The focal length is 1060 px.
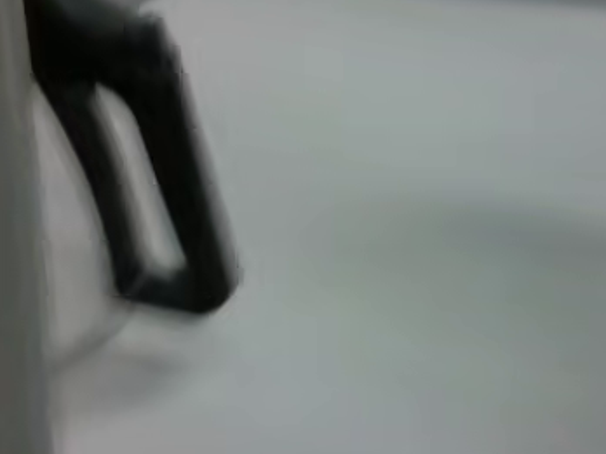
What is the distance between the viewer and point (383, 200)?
456mm

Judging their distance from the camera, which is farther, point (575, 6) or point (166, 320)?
point (575, 6)

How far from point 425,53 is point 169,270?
328 mm

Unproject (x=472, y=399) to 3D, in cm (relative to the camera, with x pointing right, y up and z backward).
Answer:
(5.4, -5.4, -33.1)

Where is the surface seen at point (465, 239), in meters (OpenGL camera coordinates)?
(0.065, -0.005, -0.425)

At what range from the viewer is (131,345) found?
363 millimetres

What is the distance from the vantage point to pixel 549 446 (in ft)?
1.02

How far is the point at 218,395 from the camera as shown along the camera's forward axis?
0.34 metres

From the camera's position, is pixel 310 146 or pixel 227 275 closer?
pixel 227 275

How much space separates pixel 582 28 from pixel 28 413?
1.803 feet

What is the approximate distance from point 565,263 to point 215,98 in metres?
0.23

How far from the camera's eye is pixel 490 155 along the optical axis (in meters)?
0.49

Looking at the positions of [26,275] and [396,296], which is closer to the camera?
[26,275]

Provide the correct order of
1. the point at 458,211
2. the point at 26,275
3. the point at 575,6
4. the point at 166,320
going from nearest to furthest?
the point at 26,275 < the point at 166,320 < the point at 458,211 < the point at 575,6

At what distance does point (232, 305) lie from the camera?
1.260ft

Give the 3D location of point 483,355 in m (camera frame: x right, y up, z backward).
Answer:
(0.060, -0.043, -0.351)

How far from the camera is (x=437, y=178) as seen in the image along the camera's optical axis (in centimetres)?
47.5

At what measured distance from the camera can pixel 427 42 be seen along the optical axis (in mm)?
645

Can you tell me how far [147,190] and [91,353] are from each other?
0.11m

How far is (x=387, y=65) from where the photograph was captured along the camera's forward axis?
611 millimetres

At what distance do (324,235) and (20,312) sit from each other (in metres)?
0.26

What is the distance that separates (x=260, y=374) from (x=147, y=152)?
0.08 meters

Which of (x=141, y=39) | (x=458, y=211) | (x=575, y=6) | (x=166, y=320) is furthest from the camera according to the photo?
(x=575, y=6)
